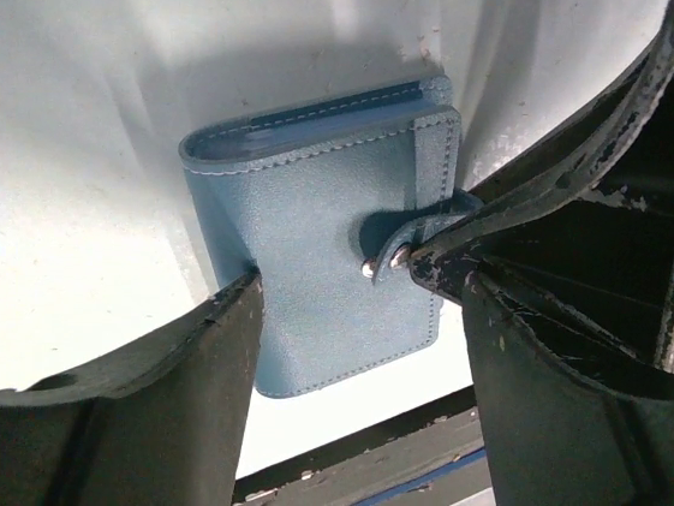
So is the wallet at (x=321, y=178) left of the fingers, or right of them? left
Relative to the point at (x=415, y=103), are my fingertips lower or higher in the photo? Lower
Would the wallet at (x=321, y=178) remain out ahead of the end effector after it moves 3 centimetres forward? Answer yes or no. No
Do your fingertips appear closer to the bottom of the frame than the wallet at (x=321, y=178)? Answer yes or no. Yes
